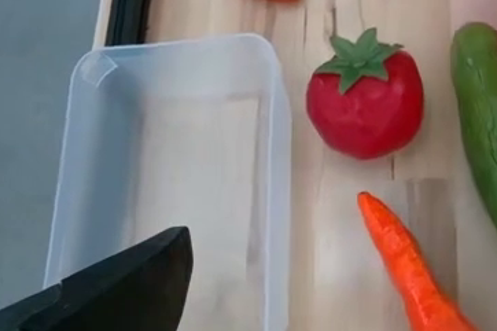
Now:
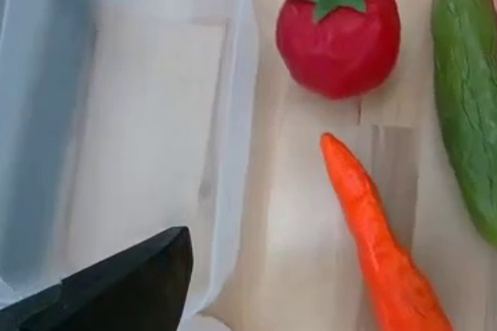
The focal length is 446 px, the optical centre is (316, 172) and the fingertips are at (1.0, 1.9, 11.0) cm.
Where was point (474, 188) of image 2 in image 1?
out of view
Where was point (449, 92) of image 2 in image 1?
[477, 144]
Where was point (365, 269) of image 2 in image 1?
[414, 324]
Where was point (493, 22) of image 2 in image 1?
out of view
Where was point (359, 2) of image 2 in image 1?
[380, 70]
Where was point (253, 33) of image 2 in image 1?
[285, 107]
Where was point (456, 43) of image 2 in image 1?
[478, 96]
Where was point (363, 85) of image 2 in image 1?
[393, 145]
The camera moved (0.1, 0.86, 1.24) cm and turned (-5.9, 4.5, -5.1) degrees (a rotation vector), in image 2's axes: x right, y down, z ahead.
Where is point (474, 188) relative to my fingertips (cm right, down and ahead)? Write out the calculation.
In image 1: out of view, so can't triangulate
Depth ≈ 23.0 cm
Right of the camera = (x − centre x) × depth ÷ focal length = (474 − 316) × 23.0 ÷ 446 = 8.1 cm
Down from the camera = (y − centre y) × depth ÷ focal length = (188 − 172) × 23.0 ÷ 446 = 0.8 cm
From the fingertips = (right, down, depth) − fingertips = (8.1, 0.8, 23.0) − (1.0, 1.9, 11.0) = (7.1, -1.1, 12.0) cm
Is that point where the fingertips would close? no
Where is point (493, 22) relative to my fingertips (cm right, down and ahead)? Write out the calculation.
In image 1: out of view, so can't triangulate
Depth ≈ 23.7 cm
Right of the camera = (x − centre x) × depth ÷ focal length = (493 − 316) × 23.7 ÷ 446 = 9.4 cm
Down from the camera = (y − centre y) × depth ÷ focal length = (22 − 172) × 23.7 ÷ 446 = -8.0 cm
From the fingertips = (right, down, depth) − fingertips = (9.4, -8.0, 23.7) − (1.0, 1.9, 11.0) = (8.4, -9.9, 12.7) cm
Is that point where the fingertips would close? no
